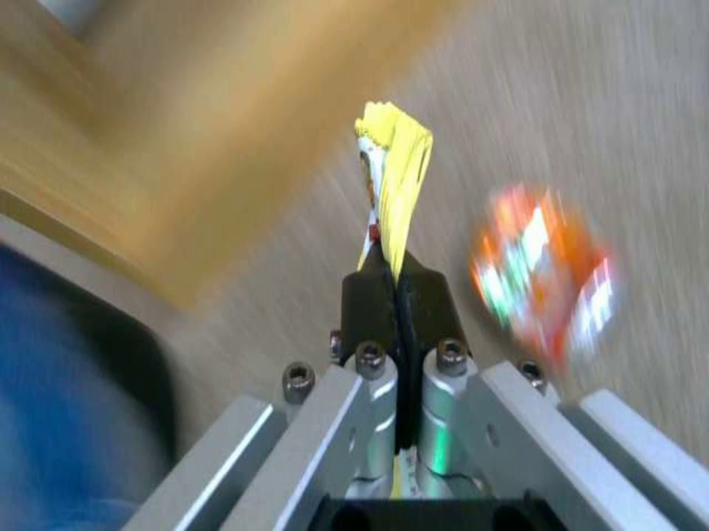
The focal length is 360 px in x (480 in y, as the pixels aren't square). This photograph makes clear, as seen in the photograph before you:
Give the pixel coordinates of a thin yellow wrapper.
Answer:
[395, 170]

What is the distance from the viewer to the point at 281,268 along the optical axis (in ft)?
1.408

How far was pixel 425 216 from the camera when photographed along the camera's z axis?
430 millimetres

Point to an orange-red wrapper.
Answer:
(543,277)

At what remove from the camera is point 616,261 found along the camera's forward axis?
1.126ft

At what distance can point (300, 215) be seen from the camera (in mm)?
438

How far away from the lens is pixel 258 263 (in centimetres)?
44.2
